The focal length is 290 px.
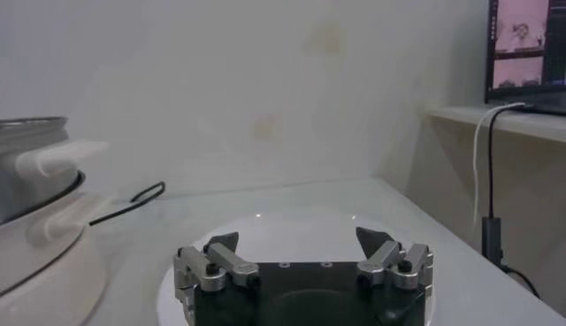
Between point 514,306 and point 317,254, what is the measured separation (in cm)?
23.1

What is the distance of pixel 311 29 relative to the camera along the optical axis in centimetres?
60.7

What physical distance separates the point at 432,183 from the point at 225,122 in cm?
54.6

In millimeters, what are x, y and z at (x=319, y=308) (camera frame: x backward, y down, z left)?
(-126, 61, -15)

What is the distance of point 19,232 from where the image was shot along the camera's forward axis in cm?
25.4

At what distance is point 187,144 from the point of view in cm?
64.6

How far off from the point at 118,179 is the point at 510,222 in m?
0.992

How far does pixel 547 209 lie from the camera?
753 mm

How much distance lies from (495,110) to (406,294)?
51.8cm

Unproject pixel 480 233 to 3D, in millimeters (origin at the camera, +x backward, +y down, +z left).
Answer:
(-521, 117, -352)

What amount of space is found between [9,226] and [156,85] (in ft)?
1.388

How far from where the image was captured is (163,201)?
0.660m

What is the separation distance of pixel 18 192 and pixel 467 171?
0.872 metres

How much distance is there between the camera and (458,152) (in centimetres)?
73.5

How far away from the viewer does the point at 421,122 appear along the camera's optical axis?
2.301 feet

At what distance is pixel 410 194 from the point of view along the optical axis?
29.73 inches

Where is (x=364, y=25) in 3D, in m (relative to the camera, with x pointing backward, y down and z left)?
(-0.617, -0.305, -0.169)

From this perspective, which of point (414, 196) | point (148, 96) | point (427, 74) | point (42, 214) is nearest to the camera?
point (42, 214)

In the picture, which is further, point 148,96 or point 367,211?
point 148,96

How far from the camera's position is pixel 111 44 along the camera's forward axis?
0.571m

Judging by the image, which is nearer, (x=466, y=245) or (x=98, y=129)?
(x=466, y=245)

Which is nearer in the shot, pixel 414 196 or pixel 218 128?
pixel 218 128

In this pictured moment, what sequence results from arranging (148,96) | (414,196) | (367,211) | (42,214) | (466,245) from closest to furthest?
(42,214)
(466,245)
(367,211)
(148,96)
(414,196)
